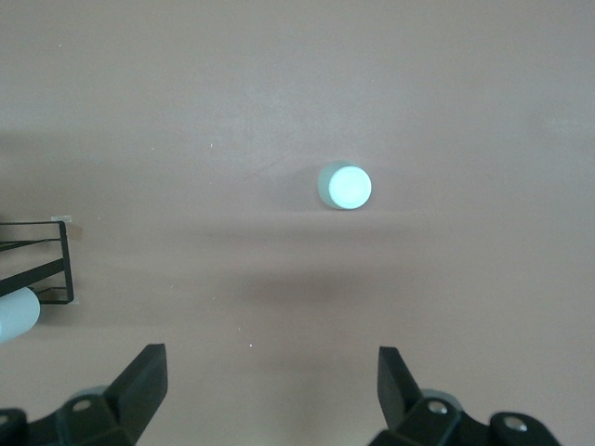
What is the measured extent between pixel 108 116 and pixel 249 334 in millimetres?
399

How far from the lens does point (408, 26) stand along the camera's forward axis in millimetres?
517

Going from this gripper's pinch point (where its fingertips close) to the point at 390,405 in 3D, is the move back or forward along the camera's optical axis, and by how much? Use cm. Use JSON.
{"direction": "back", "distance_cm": 3.4}

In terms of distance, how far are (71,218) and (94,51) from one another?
0.250m

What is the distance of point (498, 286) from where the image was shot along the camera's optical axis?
1.912 ft

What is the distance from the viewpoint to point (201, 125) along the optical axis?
0.533 metres

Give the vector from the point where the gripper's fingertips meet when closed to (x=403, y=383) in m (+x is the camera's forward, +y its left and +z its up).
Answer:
(-0.046, -0.045, 0.007)

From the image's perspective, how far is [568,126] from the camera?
54.5 cm

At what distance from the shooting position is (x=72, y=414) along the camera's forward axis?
3.99 inches

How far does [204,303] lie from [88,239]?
0.205 metres

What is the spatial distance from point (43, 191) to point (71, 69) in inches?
7.36

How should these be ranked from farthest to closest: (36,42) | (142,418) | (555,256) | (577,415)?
(577,415)
(555,256)
(36,42)
(142,418)

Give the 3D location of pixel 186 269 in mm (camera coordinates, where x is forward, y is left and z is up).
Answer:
(567, 179, -72)

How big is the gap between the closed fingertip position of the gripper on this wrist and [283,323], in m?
0.433

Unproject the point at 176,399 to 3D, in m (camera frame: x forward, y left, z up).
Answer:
(0.600, 0.208, -0.294)

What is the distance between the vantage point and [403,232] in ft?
1.855

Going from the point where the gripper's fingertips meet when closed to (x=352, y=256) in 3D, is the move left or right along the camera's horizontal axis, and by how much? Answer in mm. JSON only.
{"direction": "right", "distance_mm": 94}

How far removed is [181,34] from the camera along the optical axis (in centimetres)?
51.2

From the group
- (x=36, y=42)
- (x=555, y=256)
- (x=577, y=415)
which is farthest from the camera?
(x=577, y=415)

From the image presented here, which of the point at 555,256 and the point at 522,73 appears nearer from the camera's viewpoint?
the point at 522,73

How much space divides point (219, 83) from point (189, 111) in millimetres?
62

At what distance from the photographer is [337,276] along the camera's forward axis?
0.574 meters

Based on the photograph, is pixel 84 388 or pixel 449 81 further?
pixel 84 388

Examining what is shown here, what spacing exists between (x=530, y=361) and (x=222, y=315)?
1.717 feet

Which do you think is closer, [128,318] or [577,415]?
[128,318]

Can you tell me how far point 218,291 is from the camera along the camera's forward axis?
1.879 feet

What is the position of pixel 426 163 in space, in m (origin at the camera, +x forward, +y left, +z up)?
(0.549, -0.193, 0.094)
